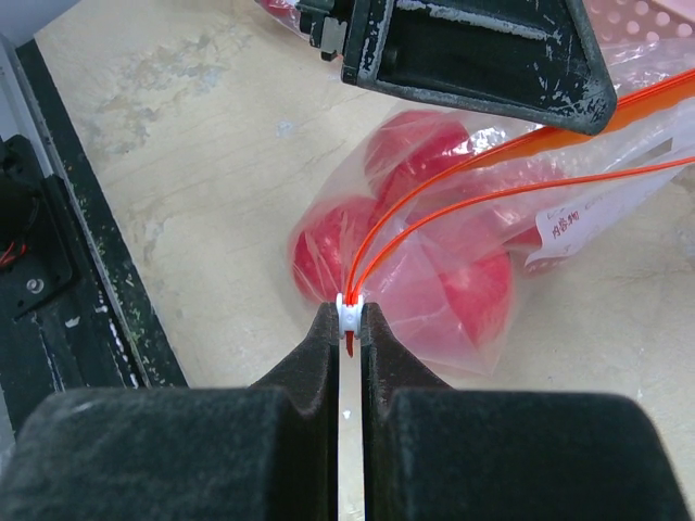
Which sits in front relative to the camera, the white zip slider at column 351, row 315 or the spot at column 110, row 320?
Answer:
The white zip slider at column 351, row 315.
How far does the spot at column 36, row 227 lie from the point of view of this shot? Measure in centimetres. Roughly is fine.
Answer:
Roughly 40 centimetres.
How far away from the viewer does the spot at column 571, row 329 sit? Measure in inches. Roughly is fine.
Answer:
Roughly 11 inches.
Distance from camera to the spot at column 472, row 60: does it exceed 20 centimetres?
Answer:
No.
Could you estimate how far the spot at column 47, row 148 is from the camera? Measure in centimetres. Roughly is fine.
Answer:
Roughly 45 centimetres.
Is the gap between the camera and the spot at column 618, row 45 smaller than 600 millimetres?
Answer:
Yes.
